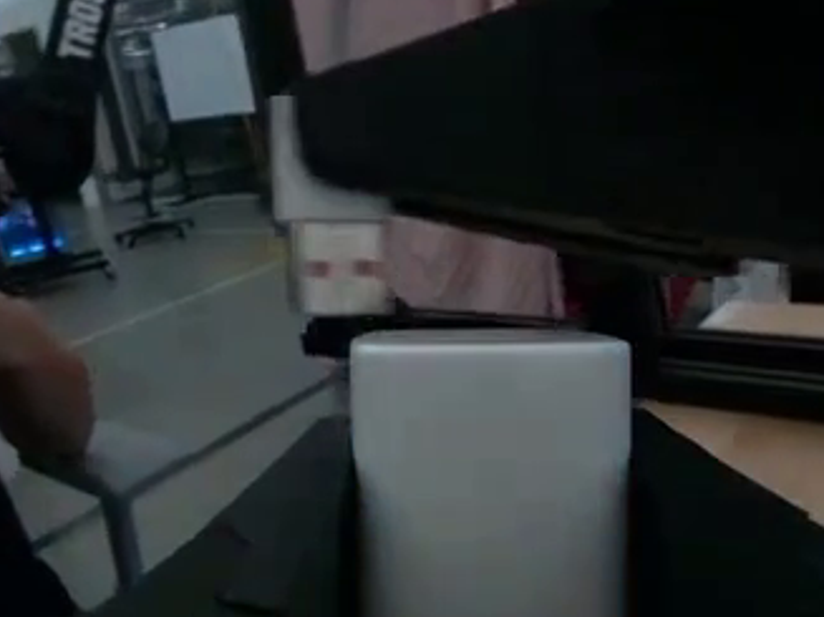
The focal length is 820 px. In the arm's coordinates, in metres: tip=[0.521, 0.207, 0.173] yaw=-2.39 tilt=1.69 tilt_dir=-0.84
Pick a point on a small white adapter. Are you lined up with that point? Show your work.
Small white adapter: at (490, 512)
Going straight down, the gripper lands at: (481, 449)
Offset right in the picture: about -0.001 m
Offset up in the picture: about -0.023 m
Picture right, in the arm's axes = (cos(yaw), sin(yaw)) = (cos(-2.39), sin(-2.39)) = (-0.731, -0.683)
Picture up, in the arm's axes = (-sin(yaw), cos(yaw)) = (0.683, -0.731)
Move = offset right * picture right + offset up * picture up = -0.001 * (-0.731, -0.683) + (-0.023) * (0.683, -0.731) = (-0.015, 0.017) m
Goal = tip + move = (0.521, 0.207) + (-0.015, 0.017) = (0.506, 0.224) m
Length of the move = sqrt((-0.015)^2 + 0.017^2) = 0.023 m
Lined up (within 0.02 m)? 0.023 >= 0.02, so no
